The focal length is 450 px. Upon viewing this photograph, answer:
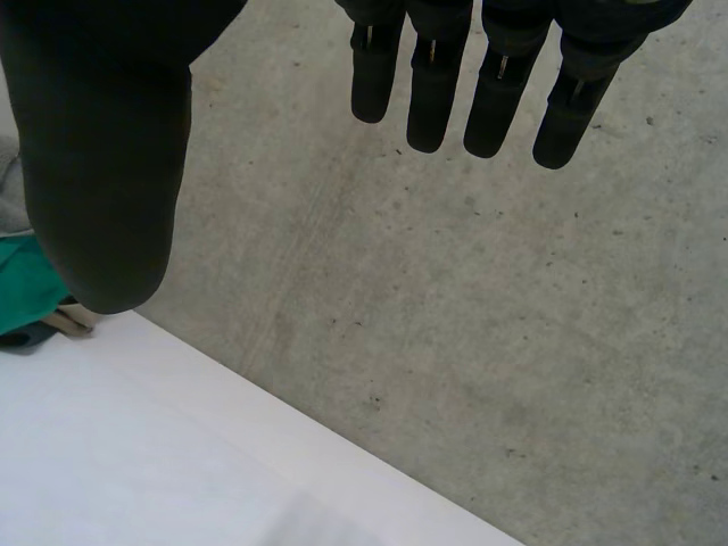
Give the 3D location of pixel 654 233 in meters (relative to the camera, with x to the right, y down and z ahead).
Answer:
(0.390, -0.047, 0.588)

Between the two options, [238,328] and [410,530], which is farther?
[238,328]

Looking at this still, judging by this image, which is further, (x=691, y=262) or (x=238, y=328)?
(x=238, y=328)

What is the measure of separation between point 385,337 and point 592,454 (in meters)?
0.33

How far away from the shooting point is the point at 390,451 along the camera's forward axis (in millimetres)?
674

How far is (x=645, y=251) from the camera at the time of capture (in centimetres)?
59.1

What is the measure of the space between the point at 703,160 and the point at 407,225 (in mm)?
393

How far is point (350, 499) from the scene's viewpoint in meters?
0.54

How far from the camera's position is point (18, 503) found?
13.31 inches

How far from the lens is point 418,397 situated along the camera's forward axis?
26.13 inches

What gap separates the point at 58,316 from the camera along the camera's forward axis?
57.9 cm

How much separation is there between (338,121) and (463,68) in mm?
198

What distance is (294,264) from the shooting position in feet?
2.32

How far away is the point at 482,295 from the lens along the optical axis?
0.64 metres

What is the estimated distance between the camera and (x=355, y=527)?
1.620 ft

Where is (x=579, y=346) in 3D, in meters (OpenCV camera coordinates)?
(0.301, 0.106, 0.611)

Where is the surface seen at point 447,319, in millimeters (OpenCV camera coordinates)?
(127, 72, 653)

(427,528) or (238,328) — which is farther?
(238,328)

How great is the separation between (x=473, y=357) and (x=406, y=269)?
16.0 centimetres

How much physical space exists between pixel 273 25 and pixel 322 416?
0.62 meters

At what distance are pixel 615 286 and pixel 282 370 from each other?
1.643ft
